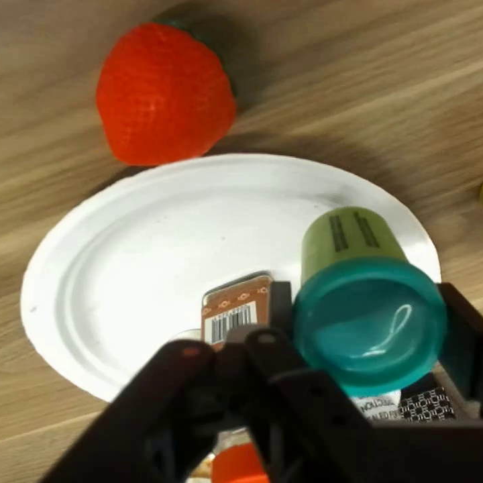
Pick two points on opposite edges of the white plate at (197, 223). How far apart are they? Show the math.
Actual size ~ 18.8 cm
Edge pixels: (23, 323), (385, 192)
Size in the image = sqrt((385 - 23)**2 + (323 - 192)**2) = 385 px
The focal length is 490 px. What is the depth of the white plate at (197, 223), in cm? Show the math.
Distance from the camera = focal length * actual size / size in the image = 490 * 18.8 / 385 = 23.9 cm
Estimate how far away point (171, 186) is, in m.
0.200
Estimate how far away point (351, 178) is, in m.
0.208
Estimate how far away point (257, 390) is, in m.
0.114
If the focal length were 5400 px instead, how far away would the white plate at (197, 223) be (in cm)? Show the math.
Distance from the camera = focal length * actual size / size in the image = 5400 * 18.8 / 385 = 263.7 cm
